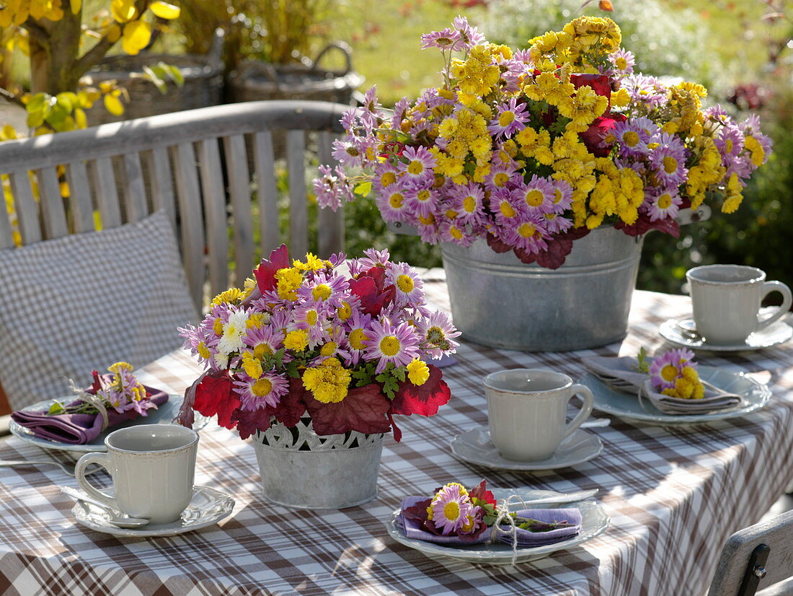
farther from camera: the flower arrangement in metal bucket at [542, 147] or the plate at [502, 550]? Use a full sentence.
Checking the flower arrangement in metal bucket at [542, 147] against the plate at [502, 550], the farther from the camera turns out to be the flower arrangement in metal bucket.

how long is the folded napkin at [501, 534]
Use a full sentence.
At its longest, the folded napkin at [501, 534] measures roughly 0.6 feet.

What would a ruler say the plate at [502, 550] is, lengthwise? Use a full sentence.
The longest measurement of the plate at [502, 550] is around 0.7 feet.

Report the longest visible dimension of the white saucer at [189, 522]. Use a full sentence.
The estimate for the length of the white saucer at [189, 522] is 0.5 feet.

